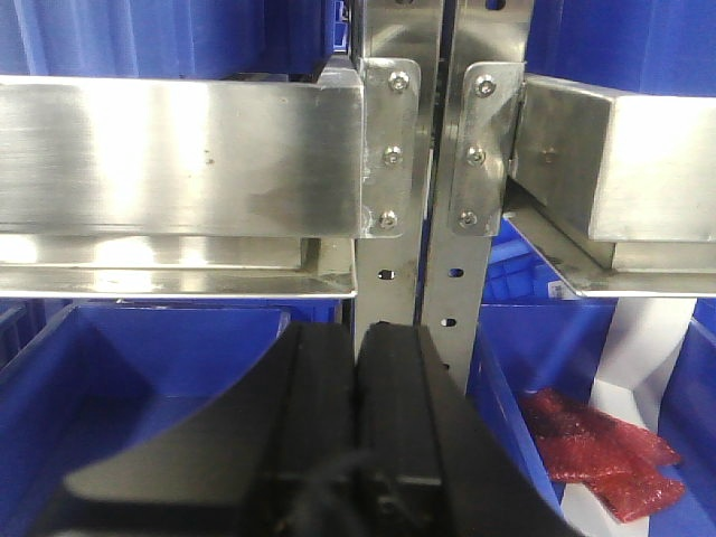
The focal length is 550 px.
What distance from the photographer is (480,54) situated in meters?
0.351

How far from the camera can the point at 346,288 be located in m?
0.276

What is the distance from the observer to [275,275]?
0.282 meters

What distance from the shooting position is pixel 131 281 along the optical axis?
0.269 m

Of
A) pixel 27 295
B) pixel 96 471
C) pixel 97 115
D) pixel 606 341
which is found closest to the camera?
pixel 96 471

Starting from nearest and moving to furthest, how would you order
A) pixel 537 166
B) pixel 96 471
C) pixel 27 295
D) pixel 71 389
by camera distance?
pixel 96 471, pixel 27 295, pixel 537 166, pixel 71 389

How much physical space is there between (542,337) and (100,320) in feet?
2.482

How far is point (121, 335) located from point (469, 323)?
65.0cm

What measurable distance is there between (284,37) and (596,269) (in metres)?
0.522

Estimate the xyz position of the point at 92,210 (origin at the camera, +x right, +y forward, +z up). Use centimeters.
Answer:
(-11.0, 24.1, 1.5)

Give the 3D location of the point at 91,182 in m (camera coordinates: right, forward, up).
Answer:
(-0.108, 0.237, 0.026)

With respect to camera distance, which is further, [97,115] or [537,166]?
[537,166]

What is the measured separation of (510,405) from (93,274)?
0.558 meters

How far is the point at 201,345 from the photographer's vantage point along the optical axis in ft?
2.980

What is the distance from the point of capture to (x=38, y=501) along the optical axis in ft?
2.333

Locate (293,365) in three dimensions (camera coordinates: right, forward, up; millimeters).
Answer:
(-9, 101, -22)

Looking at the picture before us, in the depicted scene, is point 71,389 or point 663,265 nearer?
point 663,265

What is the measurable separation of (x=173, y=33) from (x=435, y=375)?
0.273 meters

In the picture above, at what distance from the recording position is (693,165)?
250mm

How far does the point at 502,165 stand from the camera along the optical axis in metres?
0.383

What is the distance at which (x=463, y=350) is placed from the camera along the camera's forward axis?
45.8 centimetres

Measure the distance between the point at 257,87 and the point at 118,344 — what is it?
773mm

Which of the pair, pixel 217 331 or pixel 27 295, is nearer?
pixel 27 295
